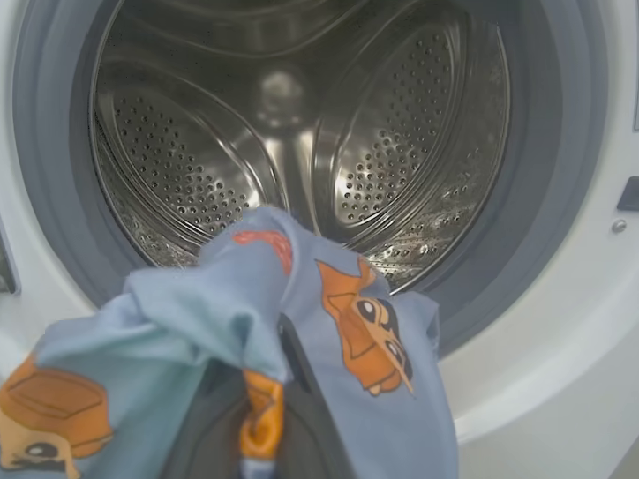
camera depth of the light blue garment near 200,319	3 inches
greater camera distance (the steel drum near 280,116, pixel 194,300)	the steel drum near 280,116
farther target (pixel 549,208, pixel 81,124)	pixel 549,208
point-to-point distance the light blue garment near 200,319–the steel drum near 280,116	21 inches
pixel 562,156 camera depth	11 inches
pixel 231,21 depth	21 inches
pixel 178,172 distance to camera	23 inches
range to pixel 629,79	10 inches
